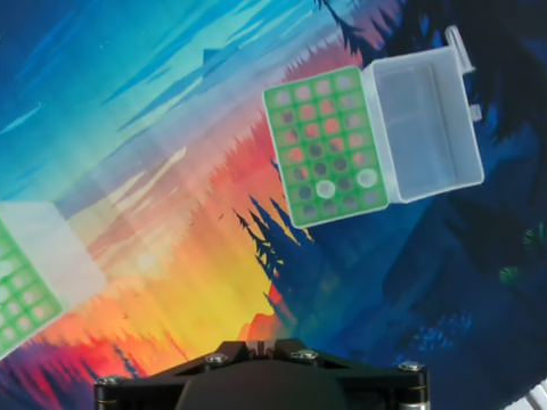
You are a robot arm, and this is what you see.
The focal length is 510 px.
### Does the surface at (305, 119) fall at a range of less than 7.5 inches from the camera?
No

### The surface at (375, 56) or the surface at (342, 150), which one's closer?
The surface at (342, 150)

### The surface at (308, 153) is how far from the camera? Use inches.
18 inches

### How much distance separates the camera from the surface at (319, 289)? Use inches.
23 inches

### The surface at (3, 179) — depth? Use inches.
24 inches

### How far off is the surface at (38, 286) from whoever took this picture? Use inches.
18 inches

